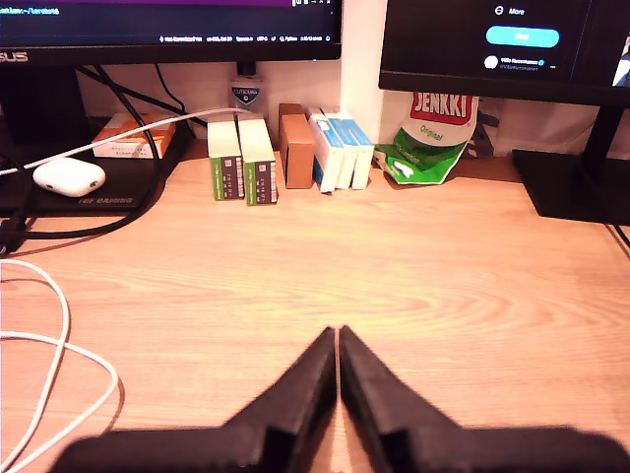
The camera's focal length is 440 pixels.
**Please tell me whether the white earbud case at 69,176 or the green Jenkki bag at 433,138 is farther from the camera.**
the green Jenkki bag

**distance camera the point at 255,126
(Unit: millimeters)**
519 millimetres

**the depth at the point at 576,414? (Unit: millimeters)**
261 millimetres

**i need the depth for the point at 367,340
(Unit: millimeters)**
304 millimetres

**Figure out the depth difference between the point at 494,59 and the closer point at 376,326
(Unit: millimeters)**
120 millimetres

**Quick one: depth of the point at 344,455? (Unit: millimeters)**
235 millimetres

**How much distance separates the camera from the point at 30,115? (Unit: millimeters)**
494 millimetres

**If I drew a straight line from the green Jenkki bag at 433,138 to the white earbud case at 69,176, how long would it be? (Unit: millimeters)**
405 millimetres

